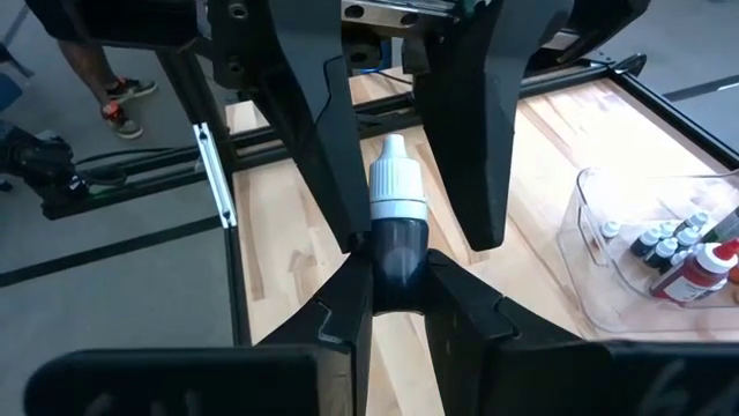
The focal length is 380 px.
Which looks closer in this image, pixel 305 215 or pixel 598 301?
pixel 598 301

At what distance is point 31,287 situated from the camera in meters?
1.483

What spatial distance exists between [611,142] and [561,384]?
691 mm

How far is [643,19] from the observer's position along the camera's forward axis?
248.4 cm

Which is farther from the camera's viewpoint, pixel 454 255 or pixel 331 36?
pixel 454 255

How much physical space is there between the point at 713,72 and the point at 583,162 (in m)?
2.265

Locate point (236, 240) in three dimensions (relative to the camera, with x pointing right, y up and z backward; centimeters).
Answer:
(-18.6, -5.1, -53.1)

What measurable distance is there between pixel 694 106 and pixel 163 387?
2569mm

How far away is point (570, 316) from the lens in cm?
43.7

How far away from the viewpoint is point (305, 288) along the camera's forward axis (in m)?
0.479

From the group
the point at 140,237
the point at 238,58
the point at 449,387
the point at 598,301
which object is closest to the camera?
the point at 449,387

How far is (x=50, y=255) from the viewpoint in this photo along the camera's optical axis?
1.575 metres

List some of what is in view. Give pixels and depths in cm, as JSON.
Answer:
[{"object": "white cap", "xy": [393, 173], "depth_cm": 10.0}, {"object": "small dark food coloring bottle", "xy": [397, 250], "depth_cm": 9.4}]

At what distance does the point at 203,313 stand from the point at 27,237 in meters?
0.981

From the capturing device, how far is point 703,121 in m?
1.826

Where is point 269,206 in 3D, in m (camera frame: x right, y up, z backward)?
(-0.148, -0.003, -0.569)

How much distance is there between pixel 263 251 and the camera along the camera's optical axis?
519 mm

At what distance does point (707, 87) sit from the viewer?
6.556 feet
